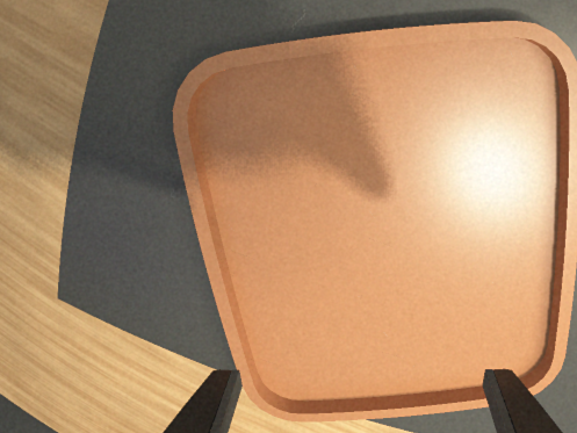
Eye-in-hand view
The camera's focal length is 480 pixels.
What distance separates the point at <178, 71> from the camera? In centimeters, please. The depth is 20.4 cm.
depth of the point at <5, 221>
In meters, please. Estimated at 0.254 m.
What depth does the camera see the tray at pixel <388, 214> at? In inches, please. Roughly 8.3 in.
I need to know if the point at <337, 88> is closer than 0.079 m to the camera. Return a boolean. false
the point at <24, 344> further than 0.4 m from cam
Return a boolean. false
